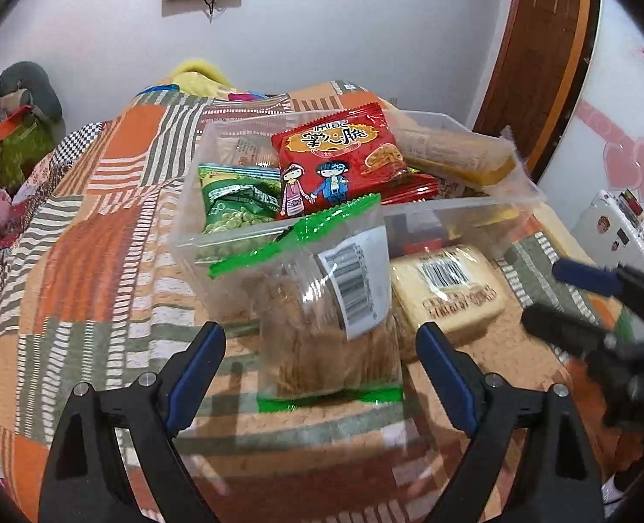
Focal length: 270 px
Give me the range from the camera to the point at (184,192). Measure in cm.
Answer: I'd estimate 12.7 cm.
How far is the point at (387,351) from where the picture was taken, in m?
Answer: The point at (387,351) sits about 0.105 m away.
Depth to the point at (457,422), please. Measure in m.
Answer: It's about 0.064 m away.
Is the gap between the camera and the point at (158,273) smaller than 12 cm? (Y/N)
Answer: N
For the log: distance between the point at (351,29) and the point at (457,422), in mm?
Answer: Close to 1640 mm.
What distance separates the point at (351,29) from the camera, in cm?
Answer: It's about 103.0 cm away.
